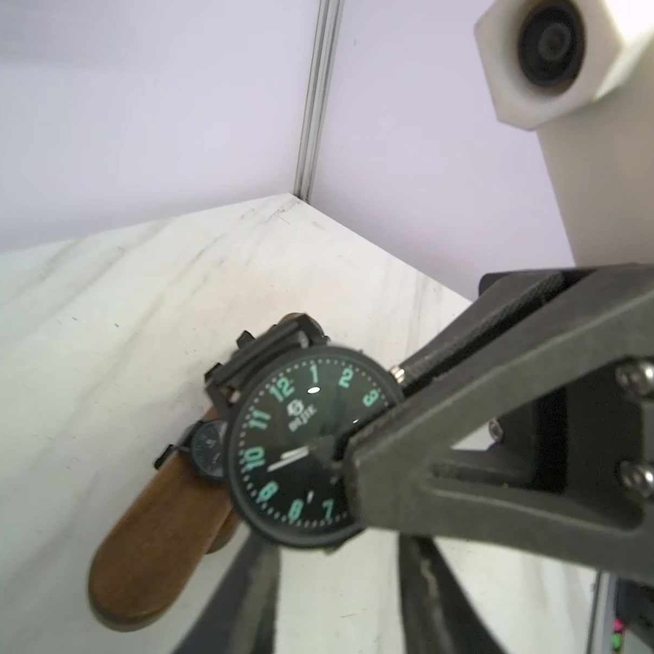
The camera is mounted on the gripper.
Check whether the end effector's approach axis comes within 2 cm of the watch located at (x=306, y=389). (yes/no) No
